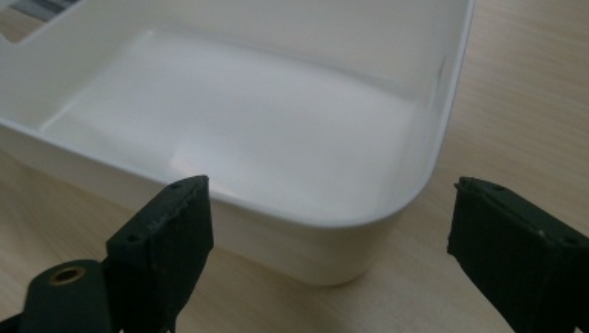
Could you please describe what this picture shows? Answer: An open, empty-looking white container with rounded corners sits on a light wood-grain surface, with dark gripper fingers at the lower left and right.
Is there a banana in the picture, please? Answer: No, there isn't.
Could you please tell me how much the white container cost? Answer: Can't tell from the photo.
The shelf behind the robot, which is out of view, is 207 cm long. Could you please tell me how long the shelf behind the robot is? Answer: The shelf behind the robot is 207 cm long.
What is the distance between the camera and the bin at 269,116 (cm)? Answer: Roughly 25.3 centimeters.
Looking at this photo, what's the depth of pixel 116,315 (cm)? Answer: That's 6.5 centimeters.
